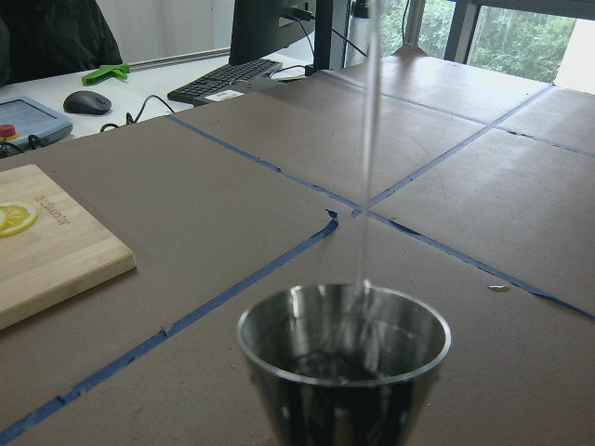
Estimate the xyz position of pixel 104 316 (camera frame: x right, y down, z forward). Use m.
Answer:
(-0.156, 0.073, 0.347)

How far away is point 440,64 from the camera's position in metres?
1.130

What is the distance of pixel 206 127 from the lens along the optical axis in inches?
26.99

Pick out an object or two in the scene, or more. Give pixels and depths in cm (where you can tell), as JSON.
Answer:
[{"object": "windows", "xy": [521, 41]}, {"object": "thin stream", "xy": [369, 139], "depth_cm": 65.1}, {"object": "steel jigger", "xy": [344, 358]}]

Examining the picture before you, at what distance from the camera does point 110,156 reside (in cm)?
58.3

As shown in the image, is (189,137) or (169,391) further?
(189,137)

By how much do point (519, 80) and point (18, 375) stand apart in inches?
44.55

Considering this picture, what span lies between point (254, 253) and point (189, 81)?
94.1 cm

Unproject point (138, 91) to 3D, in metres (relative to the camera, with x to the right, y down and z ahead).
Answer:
(-0.415, -0.348, 1.121)

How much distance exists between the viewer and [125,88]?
1136 mm

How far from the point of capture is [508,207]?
0.528m

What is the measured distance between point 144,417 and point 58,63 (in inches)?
51.98

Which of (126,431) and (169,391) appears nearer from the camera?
(126,431)

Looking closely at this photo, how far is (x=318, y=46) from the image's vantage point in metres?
1.044

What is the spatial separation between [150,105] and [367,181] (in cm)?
69.9

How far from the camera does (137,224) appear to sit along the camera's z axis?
456 mm

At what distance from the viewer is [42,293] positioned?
34.2 centimetres

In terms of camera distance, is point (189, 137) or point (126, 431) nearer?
point (126, 431)
